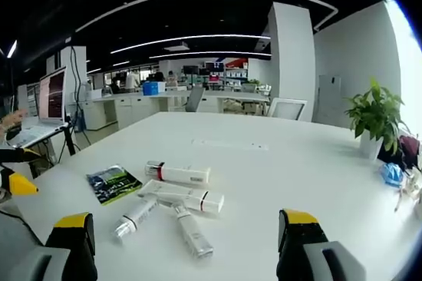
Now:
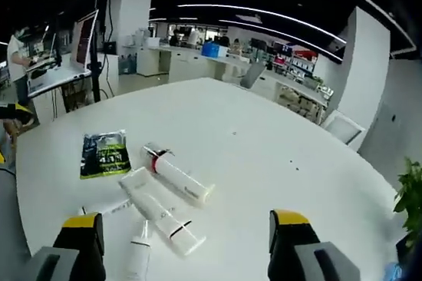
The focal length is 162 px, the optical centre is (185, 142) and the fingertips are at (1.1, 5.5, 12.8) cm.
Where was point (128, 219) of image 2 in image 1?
[162, 214]
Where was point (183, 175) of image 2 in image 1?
[184, 171]
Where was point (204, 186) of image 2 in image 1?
[203, 171]
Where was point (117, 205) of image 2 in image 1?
[151, 204]
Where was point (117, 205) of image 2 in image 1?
[150, 204]
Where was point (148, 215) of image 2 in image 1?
[175, 204]
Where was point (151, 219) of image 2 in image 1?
[180, 205]
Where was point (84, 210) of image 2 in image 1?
[126, 217]
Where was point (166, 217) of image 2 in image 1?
[190, 198]
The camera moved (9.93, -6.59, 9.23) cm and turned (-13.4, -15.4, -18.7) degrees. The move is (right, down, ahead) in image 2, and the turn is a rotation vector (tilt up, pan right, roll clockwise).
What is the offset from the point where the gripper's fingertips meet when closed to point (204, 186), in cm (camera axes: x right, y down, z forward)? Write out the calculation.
Same point in image 1: (203, 171)
Lens distortion: small
Corrected for the turn = (203, 171) rotated by (13.4, 15.4, 18.7) degrees = (243, 146)
Disparity in y = 146 - 186 = -40 px
Pixels from centre = 146 - 142 = 4 px
Depth = (focal length * move down - pixels from centre * move ahead) / disparity = (162 * (-6.59) - 4 * 9.23) / (-40) = (-1067.58 - 36.92) / (-40) = -1104.5 / (-40) = 27.6 cm
Right of the camera: about 3.4 cm
Down from the camera: about 7.6 cm
Offset = (right, down, depth) - fingertips = (3.4, 7.6, 27.6) - (1.1, 5.5, 12.8) = (2.3, 2.1, 14.8) cm
Between the fingers? no
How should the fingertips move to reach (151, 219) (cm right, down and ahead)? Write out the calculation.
Same point in image 1: (180, 205)
Lens distortion: large, but it has little effect on this depth
Corrected for the turn = (180, 205) rotated by (13.4, 15.4, 18.7) degrees = (209, 168)
Disparity in x = 209 - 151 = 58 px
Pixels from centre = 209 - 185 = 24 px
Depth = (focal length * move right - pixels from centre * move ahead) / disparity = (162 * 9.93 - 24 * 9.23) / 58 = (1608.66 - 221.52) / 58 = 1387.14 / 58 = 23.9 cm
Right of the camera: about -5.6 cm
Down from the camera: about 12.6 cm
Offset = (right, down, depth) - fingertips = (-5.6, 12.6, 23.9) - (1.1, 5.5, 12.8) = (-6.7, 7.1, 11.1) cm
Between the fingers? no
